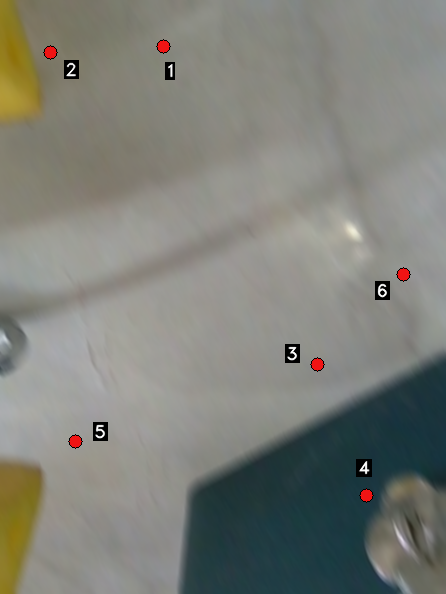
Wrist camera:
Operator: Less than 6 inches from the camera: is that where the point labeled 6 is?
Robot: Yes.
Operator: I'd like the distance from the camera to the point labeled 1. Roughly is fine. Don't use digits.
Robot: Four inches.
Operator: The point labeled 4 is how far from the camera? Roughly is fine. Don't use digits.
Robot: Five inches.
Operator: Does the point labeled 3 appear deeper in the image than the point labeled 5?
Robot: No.
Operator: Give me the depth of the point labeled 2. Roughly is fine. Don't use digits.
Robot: Four inches.
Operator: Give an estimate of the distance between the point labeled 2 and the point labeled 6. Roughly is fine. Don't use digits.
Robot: Three inches.
